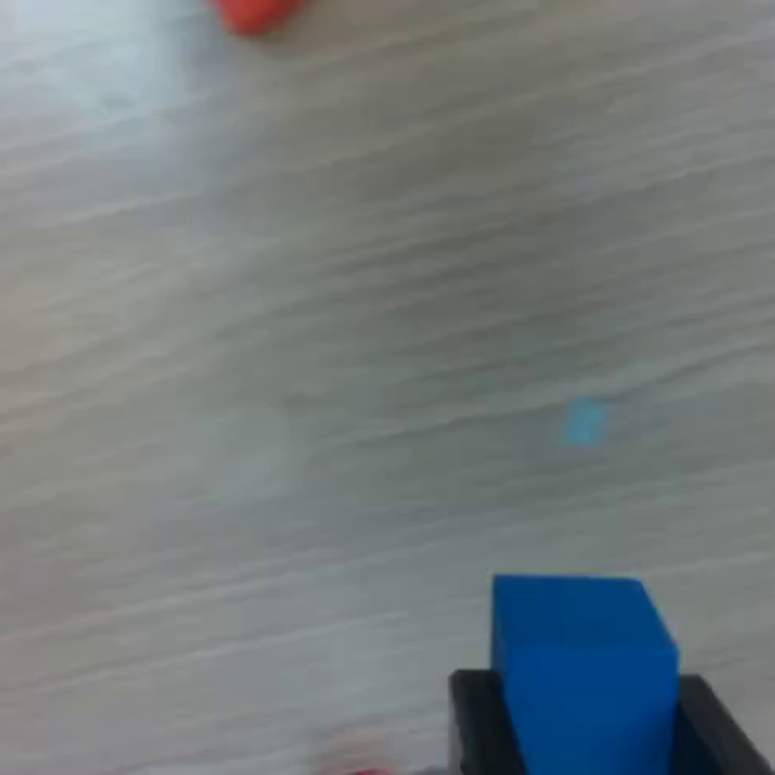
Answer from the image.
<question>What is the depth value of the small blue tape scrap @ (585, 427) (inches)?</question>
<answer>11.6</answer>
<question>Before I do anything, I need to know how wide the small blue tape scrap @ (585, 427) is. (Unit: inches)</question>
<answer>0.5</answer>
